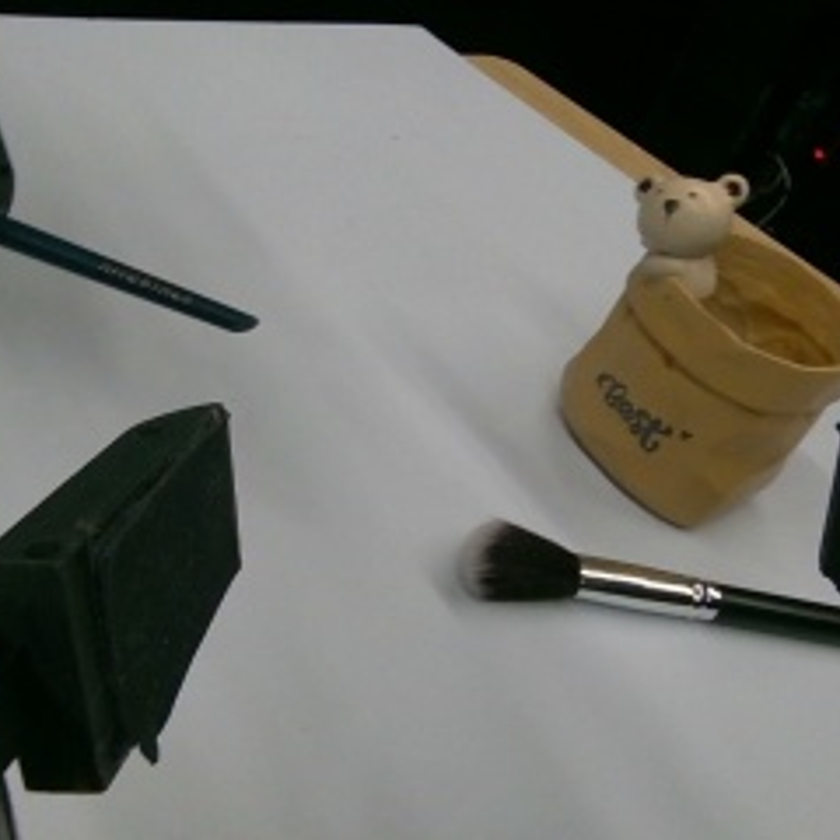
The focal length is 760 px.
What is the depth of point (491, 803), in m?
0.182
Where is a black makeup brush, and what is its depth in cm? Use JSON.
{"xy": [519, 568], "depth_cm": 21.7}
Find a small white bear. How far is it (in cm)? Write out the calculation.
Location: (691, 204)
Endpoints: (685, 284), (693, 179)
Span in pixels = sqrt((693 - 685)^2 + (284 - 179)^2) = 105 px
Physical span: about 3.0 cm
Depth = focal length * physical span / span in pixels = 760 * 3.0 / 105 = 21.7 cm
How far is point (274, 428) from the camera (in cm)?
25.2
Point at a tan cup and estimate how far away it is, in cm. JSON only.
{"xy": [705, 379], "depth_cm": 22.8}
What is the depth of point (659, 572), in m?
0.233
